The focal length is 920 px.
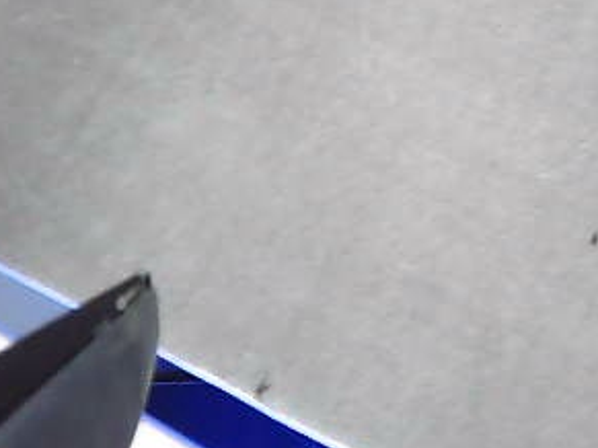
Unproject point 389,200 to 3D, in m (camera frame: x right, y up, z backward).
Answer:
(0.042, 0.011, -0.434)

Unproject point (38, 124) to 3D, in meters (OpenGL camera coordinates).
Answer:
(-0.130, 0.051, -0.486)

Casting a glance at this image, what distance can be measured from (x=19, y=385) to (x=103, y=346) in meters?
0.014

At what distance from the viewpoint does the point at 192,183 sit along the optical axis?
0.459m

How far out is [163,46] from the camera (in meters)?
0.481

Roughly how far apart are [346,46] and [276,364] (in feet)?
0.515

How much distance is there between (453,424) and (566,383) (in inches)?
2.03

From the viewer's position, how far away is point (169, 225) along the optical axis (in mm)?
457

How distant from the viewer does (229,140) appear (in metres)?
0.460

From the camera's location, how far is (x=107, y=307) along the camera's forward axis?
11.9 cm

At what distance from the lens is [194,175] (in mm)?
460

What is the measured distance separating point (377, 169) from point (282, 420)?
0.120m

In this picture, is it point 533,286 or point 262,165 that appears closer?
point 533,286

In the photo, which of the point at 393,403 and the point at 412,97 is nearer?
the point at 393,403

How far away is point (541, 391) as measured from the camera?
0.399 meters

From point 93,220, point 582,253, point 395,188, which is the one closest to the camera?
point 582,253

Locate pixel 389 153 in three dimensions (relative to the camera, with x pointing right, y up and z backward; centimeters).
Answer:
(4.3, 3.3, -43.9)

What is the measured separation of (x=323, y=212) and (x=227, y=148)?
2.33 inches

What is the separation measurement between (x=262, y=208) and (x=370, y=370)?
0.303 feet

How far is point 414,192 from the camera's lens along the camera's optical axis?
1.417 feet

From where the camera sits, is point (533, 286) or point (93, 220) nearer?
point (533, 286)

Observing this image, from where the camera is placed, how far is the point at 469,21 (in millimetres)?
445

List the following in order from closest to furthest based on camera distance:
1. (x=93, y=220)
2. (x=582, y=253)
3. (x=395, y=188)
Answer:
(x=582, y=253), (x=395, y=188), (x=93, y=220)
